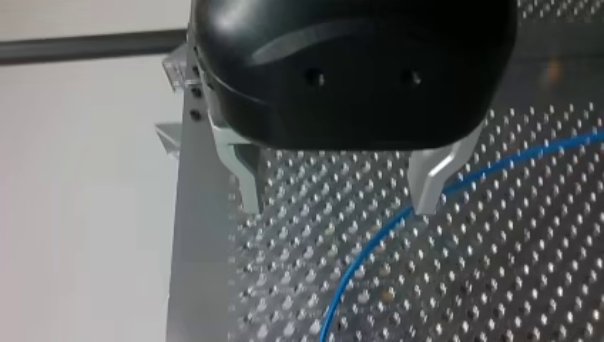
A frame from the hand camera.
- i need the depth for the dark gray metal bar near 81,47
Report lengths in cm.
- 53.0 cm
